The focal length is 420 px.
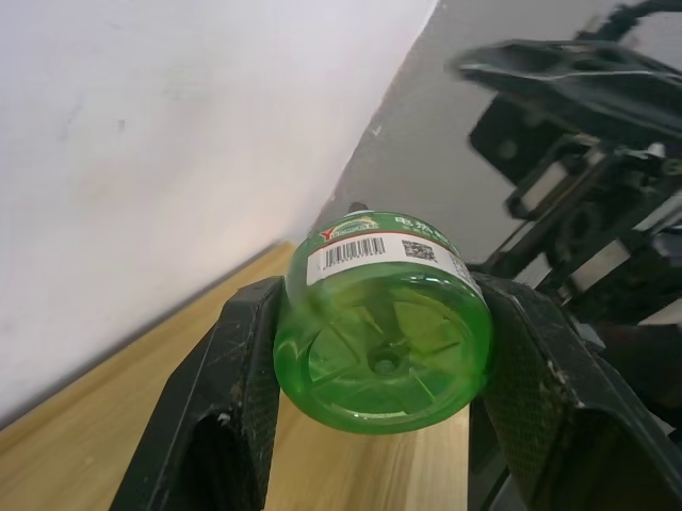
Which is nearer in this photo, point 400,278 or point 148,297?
point 400,278

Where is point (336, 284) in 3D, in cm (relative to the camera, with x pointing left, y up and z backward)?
(0.1, -0.5, -7.3)

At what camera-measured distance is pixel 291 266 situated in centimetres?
9.1

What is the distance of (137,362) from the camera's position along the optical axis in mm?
300

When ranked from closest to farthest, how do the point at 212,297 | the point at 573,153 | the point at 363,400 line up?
the point at 363,400 < the point at 573,153 < the point at 212,297

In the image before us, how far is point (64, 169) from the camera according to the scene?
0.556ft

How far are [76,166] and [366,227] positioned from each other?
0.15 metres

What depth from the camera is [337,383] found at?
8.2cm

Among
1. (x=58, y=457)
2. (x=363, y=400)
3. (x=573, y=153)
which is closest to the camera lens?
(x=363, y=400)

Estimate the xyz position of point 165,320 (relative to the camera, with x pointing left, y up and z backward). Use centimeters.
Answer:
(14.3, -5.5, -34.3)

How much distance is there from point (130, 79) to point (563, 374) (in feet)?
0.62

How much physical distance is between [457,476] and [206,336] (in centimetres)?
35.7

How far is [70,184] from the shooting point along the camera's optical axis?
17.7 centimetres

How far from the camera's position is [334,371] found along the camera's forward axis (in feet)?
0.26

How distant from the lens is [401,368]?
0.268ft

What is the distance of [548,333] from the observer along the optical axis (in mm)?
68

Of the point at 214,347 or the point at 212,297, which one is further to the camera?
the point at 212,297

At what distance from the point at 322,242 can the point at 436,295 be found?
0.088 feet

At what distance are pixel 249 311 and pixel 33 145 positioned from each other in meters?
0.13

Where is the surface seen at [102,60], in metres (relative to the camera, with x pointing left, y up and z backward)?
(0.090, 0.073, -0.157)

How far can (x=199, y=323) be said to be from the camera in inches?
14.06

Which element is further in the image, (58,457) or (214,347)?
(58,457)

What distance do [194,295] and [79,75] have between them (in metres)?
0.26
